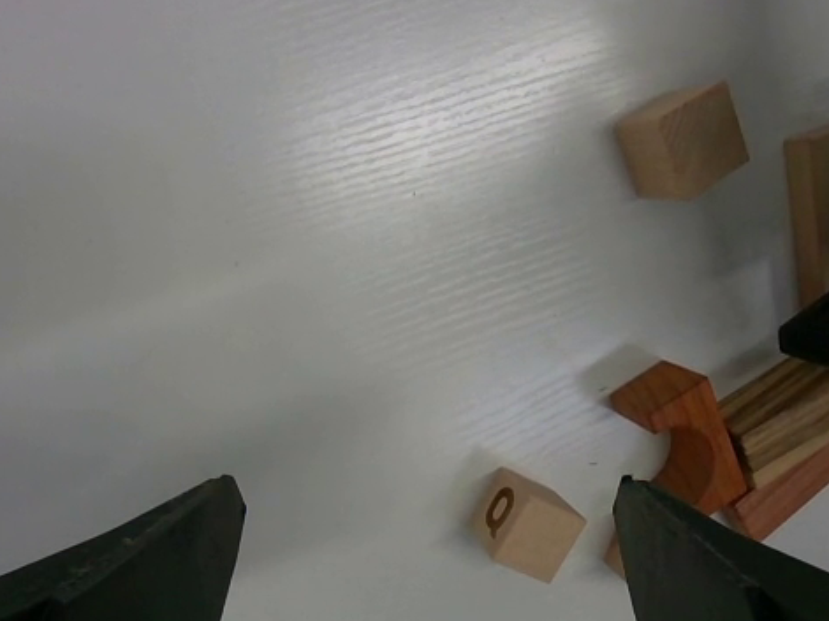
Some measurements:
If the robot picked up the reddish-brown arch block @ x=669, y=398, it would carry it to the light tan wooden block @ x=525, y=523 by moving it to the left in the frame.
Sliding the reddish-brown arch block @ x=669, y=398 over to the light tan wooden block @ x=525, y=523 would move it in the image in this vertical direction: down.
